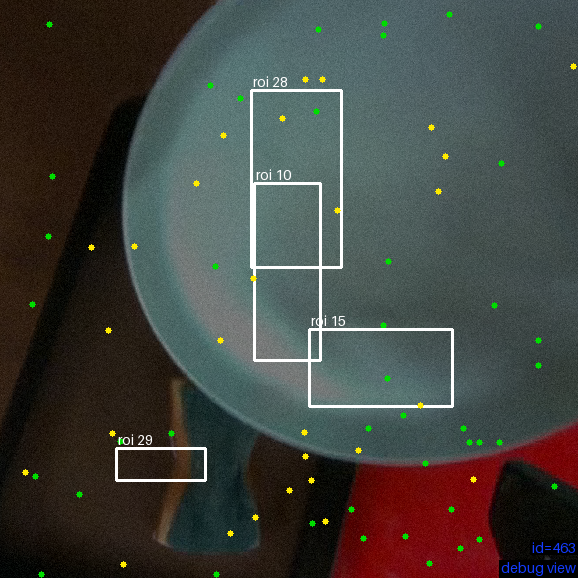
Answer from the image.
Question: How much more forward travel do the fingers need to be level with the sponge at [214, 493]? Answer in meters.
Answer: 0.155m

